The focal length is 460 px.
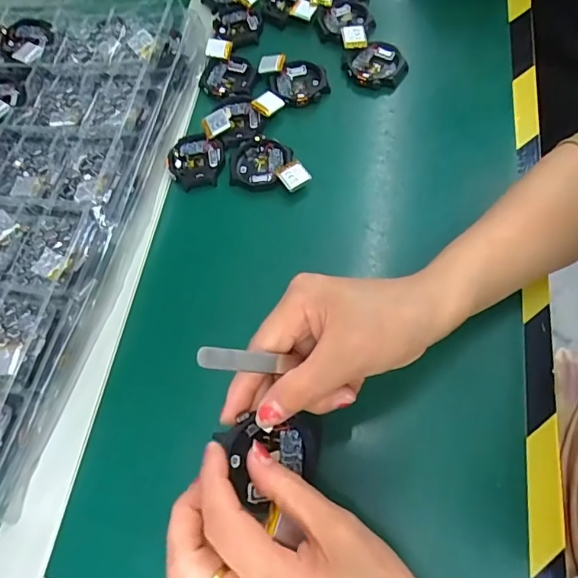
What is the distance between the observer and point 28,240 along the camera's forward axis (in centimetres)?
35.2

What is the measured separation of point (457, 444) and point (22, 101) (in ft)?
1.473

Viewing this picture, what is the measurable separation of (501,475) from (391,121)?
289 mm

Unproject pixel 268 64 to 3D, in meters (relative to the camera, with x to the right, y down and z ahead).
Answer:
(-0.019, -0.209, 0.431)

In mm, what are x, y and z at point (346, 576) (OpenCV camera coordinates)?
(23, 116, 186)

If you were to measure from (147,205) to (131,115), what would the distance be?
0.240ft

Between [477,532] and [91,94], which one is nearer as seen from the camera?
[477,532]

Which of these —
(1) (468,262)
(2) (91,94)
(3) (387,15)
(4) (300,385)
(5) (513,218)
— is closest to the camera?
(4) (300,385)

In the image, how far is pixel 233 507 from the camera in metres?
0.193

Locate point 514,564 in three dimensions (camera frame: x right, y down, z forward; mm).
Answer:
(129, 158, 265)

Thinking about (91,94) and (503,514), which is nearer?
(503,514)

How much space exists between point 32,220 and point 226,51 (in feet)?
0.773

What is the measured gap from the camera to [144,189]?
1.292 ft

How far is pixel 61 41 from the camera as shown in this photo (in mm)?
440

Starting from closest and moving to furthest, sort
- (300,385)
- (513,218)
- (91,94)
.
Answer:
(300,385)
(513,218)
(91,94)

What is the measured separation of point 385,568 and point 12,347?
26.8cm

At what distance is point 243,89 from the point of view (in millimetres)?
427

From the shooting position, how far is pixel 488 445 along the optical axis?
0.952 feet

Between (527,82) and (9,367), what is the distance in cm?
47.0

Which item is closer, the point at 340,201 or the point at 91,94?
the point at 340,201

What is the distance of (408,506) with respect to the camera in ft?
0.937

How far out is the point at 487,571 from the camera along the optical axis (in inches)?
10.48

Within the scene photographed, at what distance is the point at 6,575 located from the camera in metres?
0.287
